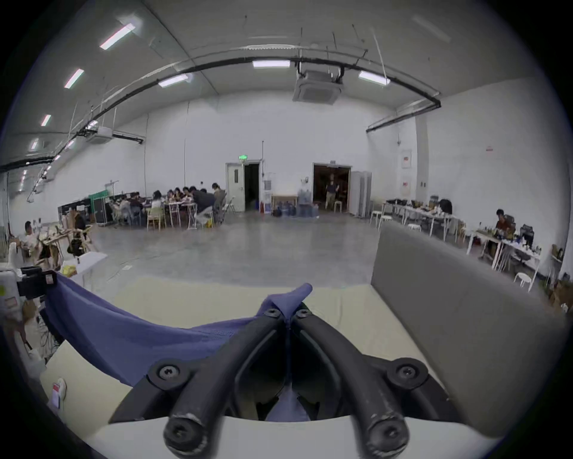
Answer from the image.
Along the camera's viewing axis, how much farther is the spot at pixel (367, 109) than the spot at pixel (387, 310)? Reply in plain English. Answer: That's about 4.82 metres.
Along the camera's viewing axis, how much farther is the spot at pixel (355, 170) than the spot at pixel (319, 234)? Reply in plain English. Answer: That's about 2.23 metres.
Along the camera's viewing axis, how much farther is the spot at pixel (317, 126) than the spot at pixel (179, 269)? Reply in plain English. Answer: That's about 3.60 metres.
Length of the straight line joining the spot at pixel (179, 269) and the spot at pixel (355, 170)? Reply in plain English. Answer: I'd say 6.91 metres.
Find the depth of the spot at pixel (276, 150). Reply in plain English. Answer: About 6.15 metres from the camera.
